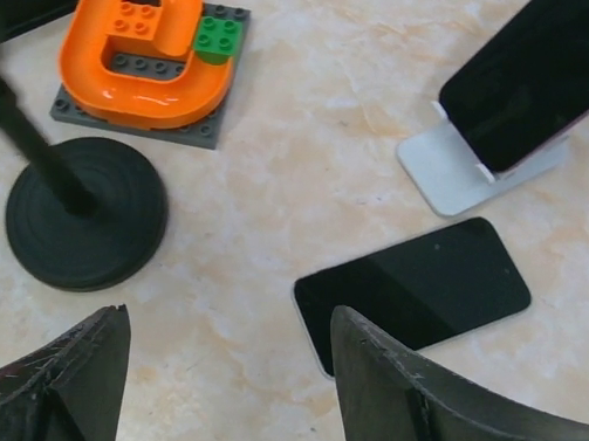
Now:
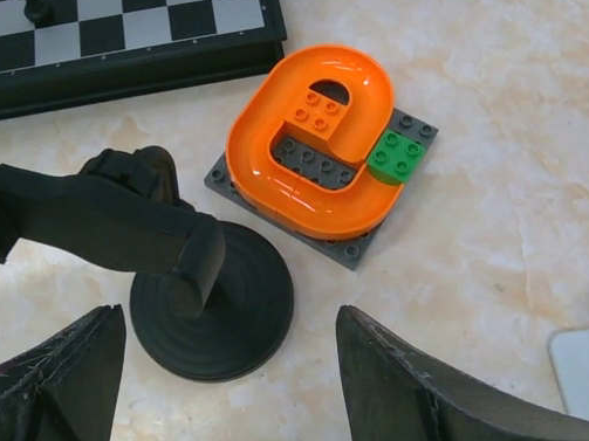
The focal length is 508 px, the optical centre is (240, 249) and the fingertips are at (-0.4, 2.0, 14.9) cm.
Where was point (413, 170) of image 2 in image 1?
[237, 45]
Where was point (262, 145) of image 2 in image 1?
[94, 61]
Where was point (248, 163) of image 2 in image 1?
[86, 80]
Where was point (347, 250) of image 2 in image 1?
[201, 130]
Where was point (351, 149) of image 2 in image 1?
[176, 43]
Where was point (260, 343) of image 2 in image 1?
[146, 234]
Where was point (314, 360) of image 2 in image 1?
[204, 235]
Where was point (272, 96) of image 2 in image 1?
[90, 18]
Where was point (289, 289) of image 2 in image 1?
[160, 184]
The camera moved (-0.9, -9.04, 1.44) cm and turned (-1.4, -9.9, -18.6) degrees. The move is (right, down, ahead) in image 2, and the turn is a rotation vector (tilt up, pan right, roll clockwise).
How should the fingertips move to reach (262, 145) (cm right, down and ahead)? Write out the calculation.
Match in image 1: (94, 61)
Lens distortion: small
With the camera's turn undone = (94, 61) rotated by (1.4, 9.9, 18.6) degrees = (251, 29)
Parallax in y = 29 - 145 = -116 px
Pixels from centre = 29 - 249 = -220 px
Depth = (focal length * move down - pixels from centre * move ahead) / parallax = (508 * (-9.04) - (-220) * 1.44) / (-116) = (-4592.32 - (-316.8)) / (-116) = -4275.52 / (-116) = 36.9 cm
Right of the camera = (x - centre x) * depth / focal length = (262 - 240) * 36.9 / 508 = 1.6 cm
Down from the camera = (y - centre y) * depth / focal length = (145 - 249) * 36.9 / 508 = -7.6 cm
Offset = (right, down, depth) - fingertips = (1.6, -7.6, 36.9) - (-0.4, 2.0, 14.9) = (2.0, -9.6, 22.0) cm
Between the fingers? no
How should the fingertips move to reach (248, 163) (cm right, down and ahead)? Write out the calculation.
Match in image 1: (86, 80)
Lens distortion: small
With the camera's turn undone = (86, 80) rotated by (1.4, 9.9, 18.6) degrees = (237, 45)
Parallax in y = 45 - 163 = -118 px
Pixels from centre = 45 - 249 = -204 px
Depth = (focal length * move down - pixels from centre * move ahead) / parallax = (508 * (-9.04) - (-204) * 1.44) / (-118) = (-4592.32 - (-293.76)) / (-118) = -4298.56 / (-118) = 36.4 cm
Right of the camera = (x - centre x) * depth / focal length = (248 - 240) * 36.4 / 508 = 0.6 cm
Down from the camera = (y - centre y) * depth / focal length = (163 - 249) * 36.4 / 508 = -6.2 cm
Offset = (right, down, depth) - fingertips = (0.6, -6.2, 36.4) - (-0.4, 2.0, 14.9) = (1.0, -8.2, 21.5) cm
Between the fingers? no
